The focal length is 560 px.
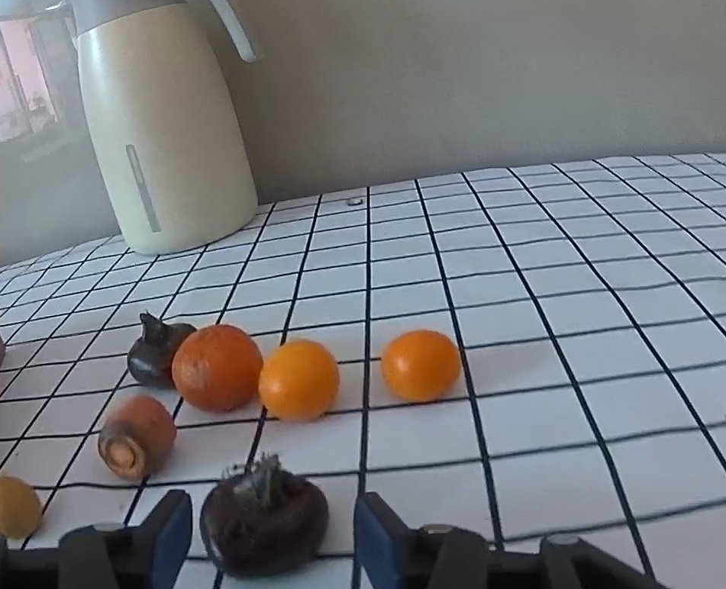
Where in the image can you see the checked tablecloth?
(592,325)

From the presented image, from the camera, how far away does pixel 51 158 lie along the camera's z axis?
56.4 cm

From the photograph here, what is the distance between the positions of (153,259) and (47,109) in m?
0.245

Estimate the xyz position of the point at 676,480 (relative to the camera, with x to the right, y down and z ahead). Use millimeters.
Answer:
(117, 62, 177)

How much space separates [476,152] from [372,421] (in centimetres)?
39.7

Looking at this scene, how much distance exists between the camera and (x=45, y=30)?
50.3 centimetres

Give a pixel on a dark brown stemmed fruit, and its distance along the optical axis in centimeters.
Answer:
(262,537), 16.4 centimeters

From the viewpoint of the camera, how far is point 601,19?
0.498m

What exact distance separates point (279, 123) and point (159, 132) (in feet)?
0.479

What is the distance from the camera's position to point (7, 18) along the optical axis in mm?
493

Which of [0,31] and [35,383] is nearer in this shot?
[35,383]

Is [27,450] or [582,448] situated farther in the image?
[27,450]

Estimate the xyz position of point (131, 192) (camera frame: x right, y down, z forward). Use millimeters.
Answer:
(-195, -92, 458)

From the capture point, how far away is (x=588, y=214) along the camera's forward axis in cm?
41.5

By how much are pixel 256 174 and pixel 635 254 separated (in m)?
0.378

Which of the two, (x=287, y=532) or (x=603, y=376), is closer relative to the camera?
(x=287, y=532)

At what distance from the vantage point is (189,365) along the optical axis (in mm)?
249

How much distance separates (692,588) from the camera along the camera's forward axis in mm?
137

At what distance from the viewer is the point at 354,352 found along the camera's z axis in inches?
11.45
